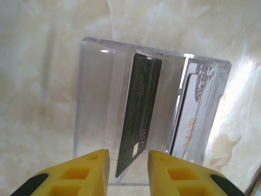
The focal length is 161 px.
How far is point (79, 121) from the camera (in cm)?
17.2
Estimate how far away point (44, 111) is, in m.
0.171
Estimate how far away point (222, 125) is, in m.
0.168
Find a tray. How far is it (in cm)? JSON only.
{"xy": [93, 94], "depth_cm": 16.4}
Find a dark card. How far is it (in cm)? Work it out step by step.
Location: (140, 110)
Edges: (131, 163), (148, 56)
Apparent size = √((148 - 131)² + (163 - 56)²) = 108 px
Actual size ≈ 8.4 cm
Depth = focal length · actual size / apparent size = 161 · 8.4 / 108 = 12.5 cm
